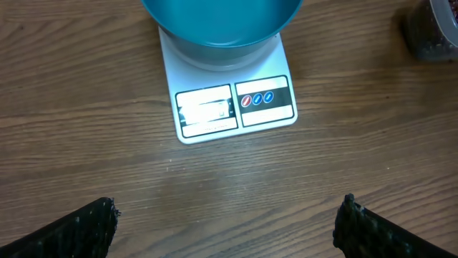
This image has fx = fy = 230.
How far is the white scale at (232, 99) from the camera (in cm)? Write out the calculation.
Actual size ≈ 15.1 cm
Opposite edges: (169, 87), (288, 66)
Size in pixels = √((288 - 169)² + (87 - 66)²) = 121 px
Depth = focal length × actual size / size in pixels = 230 × 15.1 / 121 = 28.7 cm
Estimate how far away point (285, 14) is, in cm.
23.3
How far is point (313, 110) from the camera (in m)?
0.314
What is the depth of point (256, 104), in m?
0.288
